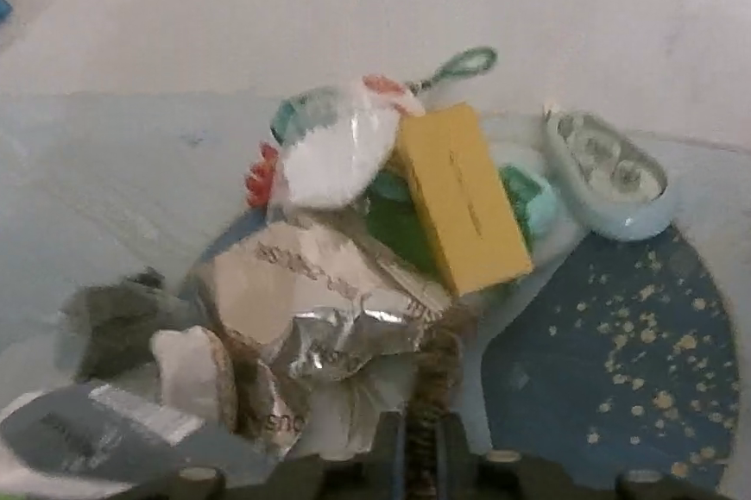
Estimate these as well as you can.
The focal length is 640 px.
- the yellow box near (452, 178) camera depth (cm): 24.3
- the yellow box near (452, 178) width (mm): 34
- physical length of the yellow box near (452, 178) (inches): 2.8
